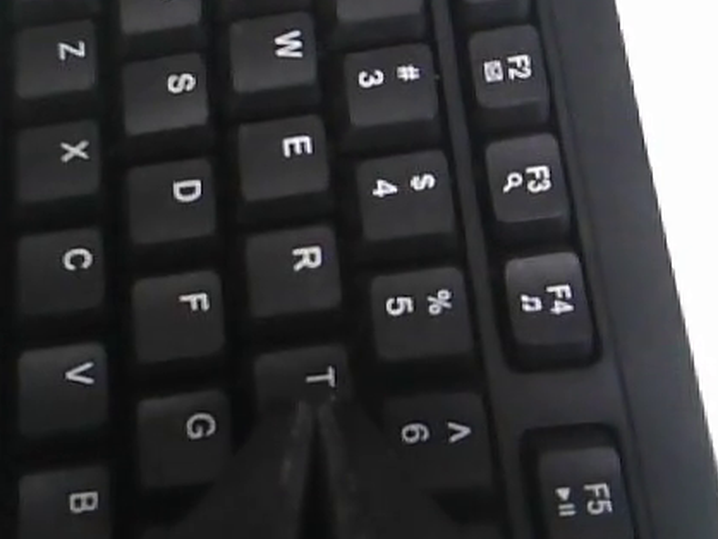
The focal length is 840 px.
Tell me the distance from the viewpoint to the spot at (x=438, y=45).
141 mm.
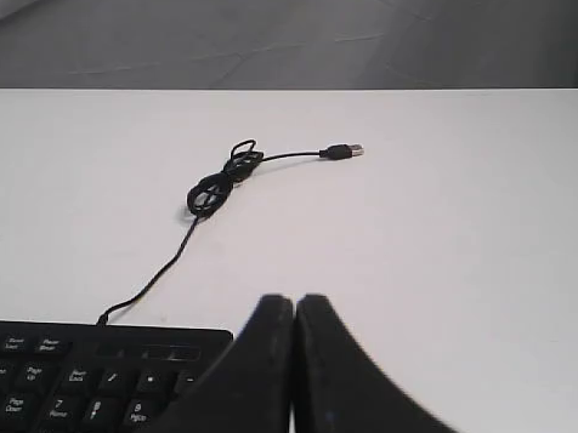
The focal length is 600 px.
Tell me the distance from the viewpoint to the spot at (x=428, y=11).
1063 mm.
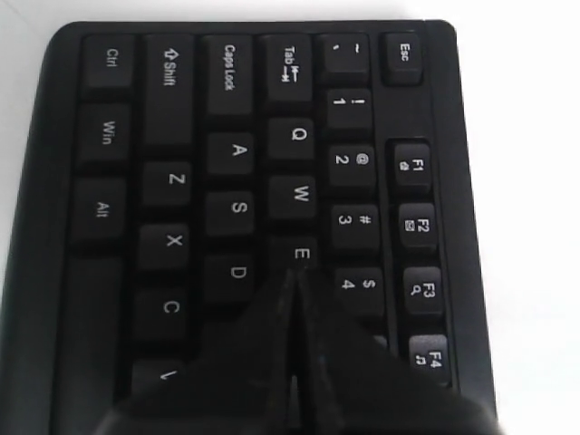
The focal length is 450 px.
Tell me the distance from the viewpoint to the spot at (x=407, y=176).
137 mm.
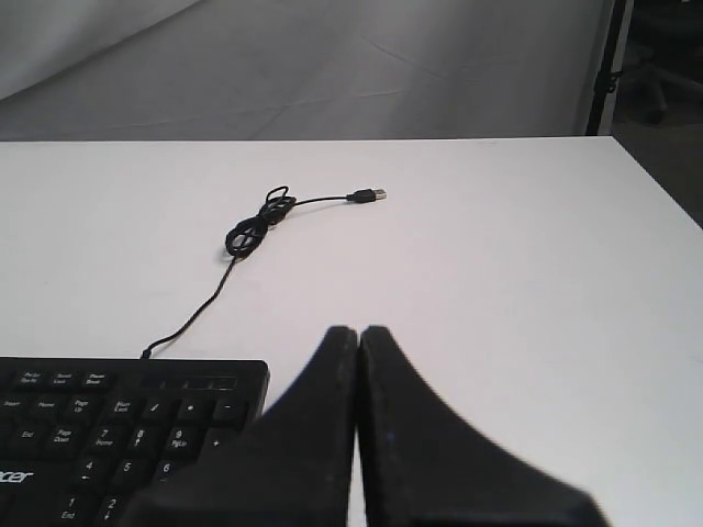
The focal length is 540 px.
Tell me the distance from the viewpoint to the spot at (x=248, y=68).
1054 mm.
